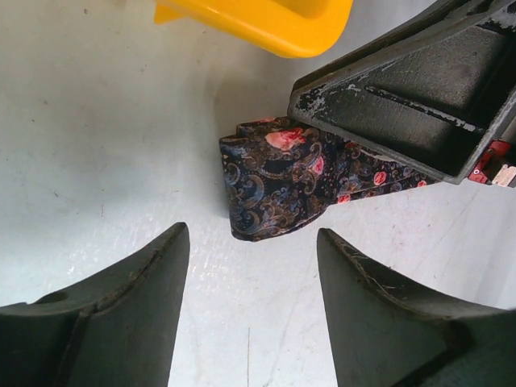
forward gap from fingertips along the tool axis to the fabric at pixel 297,171 (meters): 0.032
the yellow bin at pixel 293,27 forward separation from the fingertips along the tool axis (meters): 0.029
